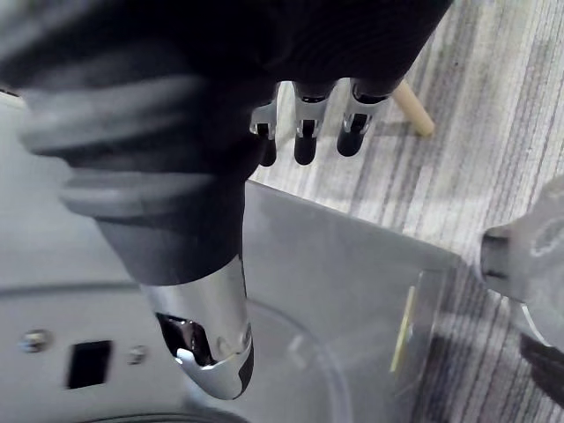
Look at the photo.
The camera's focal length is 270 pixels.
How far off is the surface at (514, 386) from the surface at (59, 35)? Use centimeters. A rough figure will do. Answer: My estimate is 48 cm.
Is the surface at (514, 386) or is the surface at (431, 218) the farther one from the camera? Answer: The surface at (431, 218) is farther.
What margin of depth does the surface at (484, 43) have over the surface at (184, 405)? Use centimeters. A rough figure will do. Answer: The surface at (484, 43) sits 29 cm further back.
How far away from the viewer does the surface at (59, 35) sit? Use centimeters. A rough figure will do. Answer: 4 cm, roughly.
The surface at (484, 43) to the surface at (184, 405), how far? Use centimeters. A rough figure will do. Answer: roughly 58 cm
